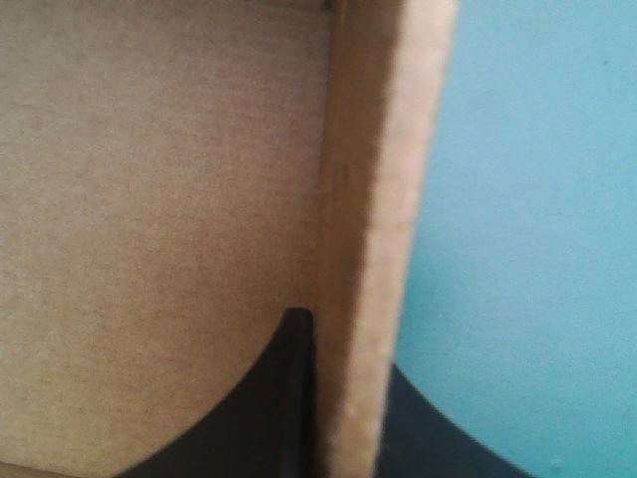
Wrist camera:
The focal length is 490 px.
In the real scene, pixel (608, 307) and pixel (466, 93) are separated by 107 mm, point to point.
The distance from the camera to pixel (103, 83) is 147 mm.
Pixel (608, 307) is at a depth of 205 mm.
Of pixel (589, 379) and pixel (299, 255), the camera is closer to pixel (299, 255).
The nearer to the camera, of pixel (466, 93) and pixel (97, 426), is pixel (97, 426).
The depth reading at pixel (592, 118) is 205 mm.
